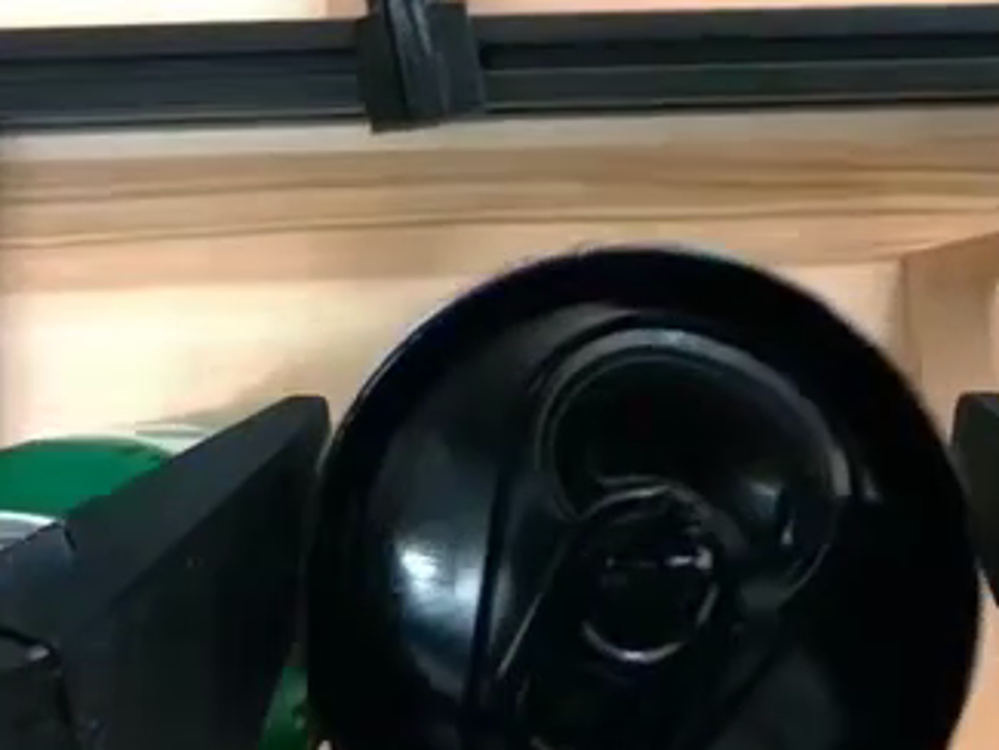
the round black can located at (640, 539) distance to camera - 10 centimetres
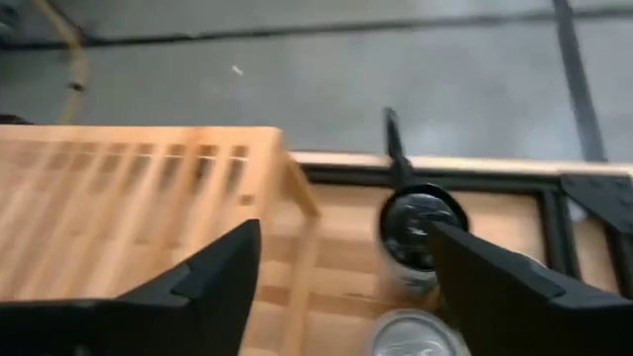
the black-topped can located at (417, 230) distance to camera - 19 centimetres
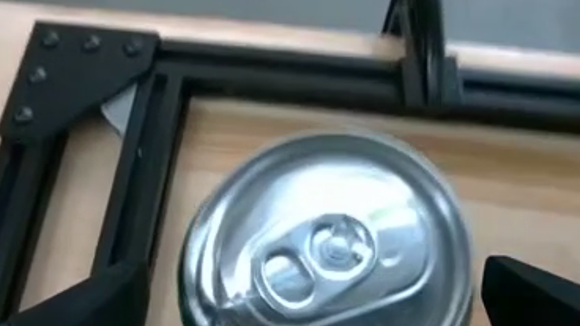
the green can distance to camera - 11 centimetres
